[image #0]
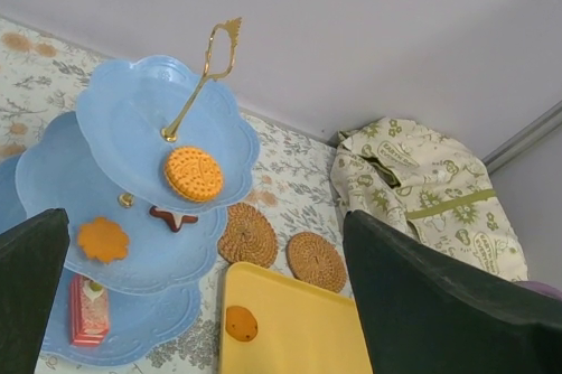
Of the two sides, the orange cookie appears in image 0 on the left.
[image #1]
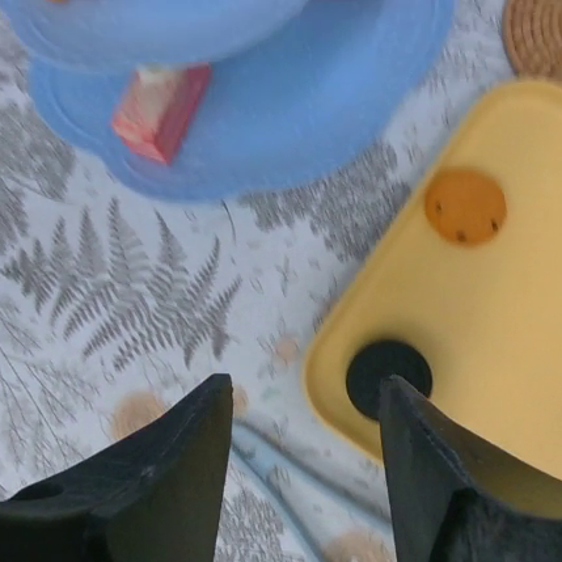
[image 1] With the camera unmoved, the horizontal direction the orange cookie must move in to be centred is left.
